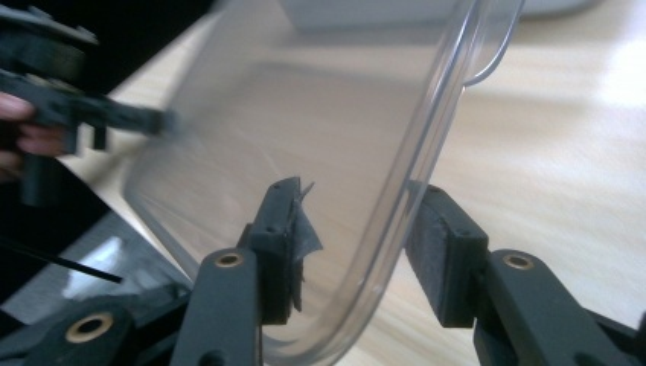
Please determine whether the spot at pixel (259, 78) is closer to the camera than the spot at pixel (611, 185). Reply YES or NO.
NO
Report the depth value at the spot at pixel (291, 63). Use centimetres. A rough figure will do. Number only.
33
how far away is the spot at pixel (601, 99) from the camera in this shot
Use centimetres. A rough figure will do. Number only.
17
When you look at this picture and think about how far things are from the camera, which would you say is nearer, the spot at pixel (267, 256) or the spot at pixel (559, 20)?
spot at pixel (267, 256)
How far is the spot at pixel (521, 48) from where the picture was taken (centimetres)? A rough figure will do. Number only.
22
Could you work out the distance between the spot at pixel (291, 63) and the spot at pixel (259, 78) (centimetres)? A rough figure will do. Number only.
4
